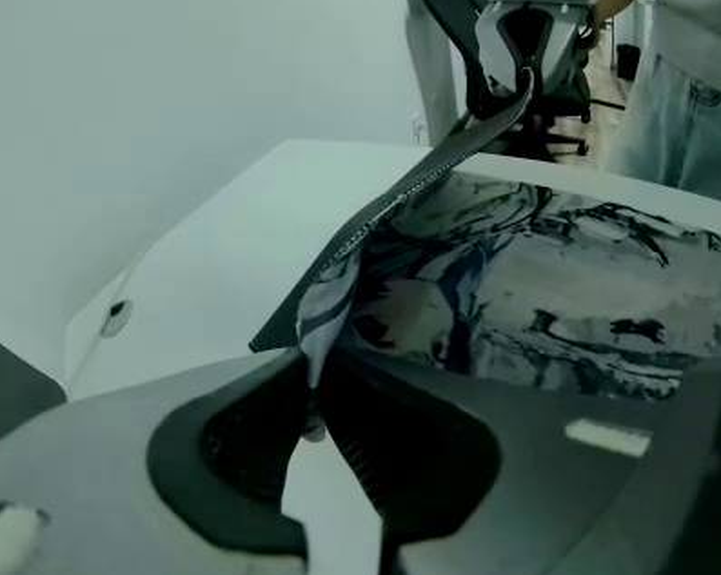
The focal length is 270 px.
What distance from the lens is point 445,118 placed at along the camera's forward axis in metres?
1.400

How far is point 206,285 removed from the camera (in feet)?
1.067

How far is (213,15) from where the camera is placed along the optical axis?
1.101ft

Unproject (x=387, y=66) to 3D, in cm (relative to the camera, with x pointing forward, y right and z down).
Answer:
(84.5, 14.1, -83.9)

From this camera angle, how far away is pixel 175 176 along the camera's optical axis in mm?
443

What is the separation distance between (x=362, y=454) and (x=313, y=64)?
0.846 m

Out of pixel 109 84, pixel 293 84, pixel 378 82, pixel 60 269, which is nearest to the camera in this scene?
pixel 109 84

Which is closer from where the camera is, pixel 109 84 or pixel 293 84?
pixel 109 84

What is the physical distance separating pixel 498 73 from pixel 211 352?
0.379 metres

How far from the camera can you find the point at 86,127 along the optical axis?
0.888ft

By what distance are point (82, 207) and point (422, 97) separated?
4.583 feet

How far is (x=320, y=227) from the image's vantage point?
339mm

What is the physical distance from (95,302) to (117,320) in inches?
4.92

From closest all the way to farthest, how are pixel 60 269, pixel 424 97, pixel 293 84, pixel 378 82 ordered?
pixel 60 269 → pixel 293 84 → pixel 378 82 → pixel 424 97

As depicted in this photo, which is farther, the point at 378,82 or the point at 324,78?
the point at 378,82

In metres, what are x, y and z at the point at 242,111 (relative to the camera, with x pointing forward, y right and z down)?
(0.498, -0.264, -0.397)

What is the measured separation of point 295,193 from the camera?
405 millimetres

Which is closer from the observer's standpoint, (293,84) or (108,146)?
(108,146)

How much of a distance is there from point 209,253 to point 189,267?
0.123 ft

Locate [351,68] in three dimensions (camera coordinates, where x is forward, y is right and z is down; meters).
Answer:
(0.707, -0.004, -0.704)

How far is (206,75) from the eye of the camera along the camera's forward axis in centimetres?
39.4

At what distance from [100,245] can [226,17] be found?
22.30 inches

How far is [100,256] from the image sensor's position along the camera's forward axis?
1.259ft
